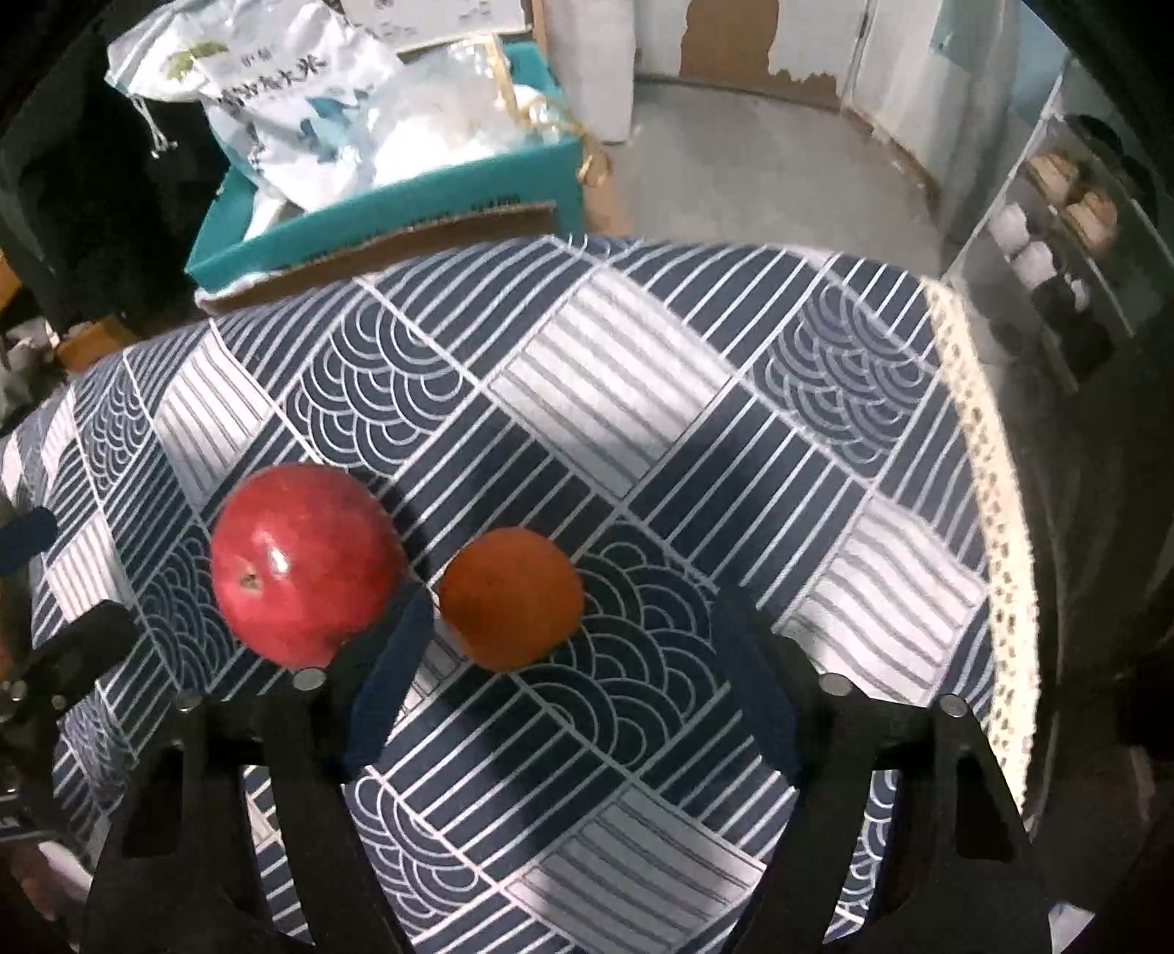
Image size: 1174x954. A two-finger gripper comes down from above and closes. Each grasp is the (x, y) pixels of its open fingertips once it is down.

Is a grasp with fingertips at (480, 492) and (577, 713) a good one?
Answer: Yes

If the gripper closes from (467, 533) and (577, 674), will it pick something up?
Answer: Yes

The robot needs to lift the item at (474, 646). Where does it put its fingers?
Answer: [[495, 696], [545, 512]]

